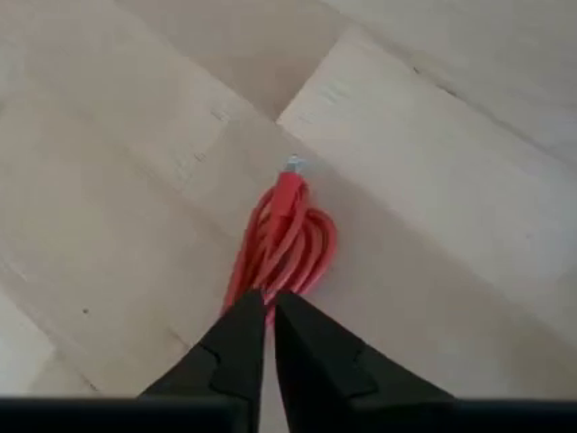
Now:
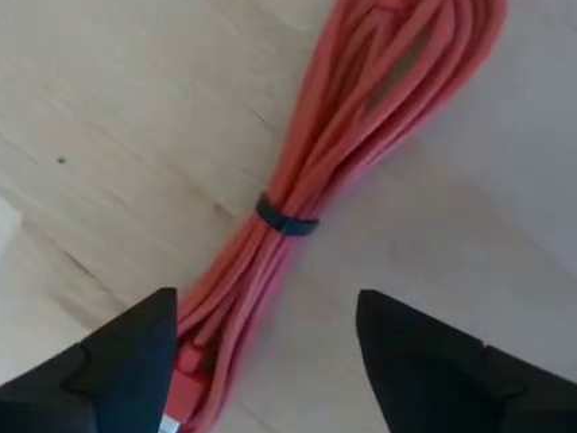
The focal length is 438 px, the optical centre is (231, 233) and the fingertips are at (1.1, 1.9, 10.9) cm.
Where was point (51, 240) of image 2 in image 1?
[74, 366]
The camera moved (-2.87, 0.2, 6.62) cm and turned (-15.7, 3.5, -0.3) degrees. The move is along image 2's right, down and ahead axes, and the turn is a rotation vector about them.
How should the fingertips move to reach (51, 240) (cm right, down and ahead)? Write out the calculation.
Match in image 1: (74, 366)
Lens distortion: small
Corrected for the turn = (74, 366) rotated by (15.7, -3.5, 0.3) degrees = (50, 243)
Disparity in y = 243 - 240 = 3 px, too small to triangulate
Estimated depth: about 14.1 cm
Right of the camera = (x - centre x) * depth / focal length = (51 - 231) * 14.1 / 438 = -5.8 cm
Down from the camera = (y - centre y) * depth / focal length = (240 - 233) * 14.1 / 438 = 0.2 cm
From the fingertips = (right, down, depth) - fingertips = (-5.8, 0.2, 14.1) - (1.1, 1.9, 10.9) = (-6.9, -1.7, 3.2) cm
Is that point where the fingertips would close? no
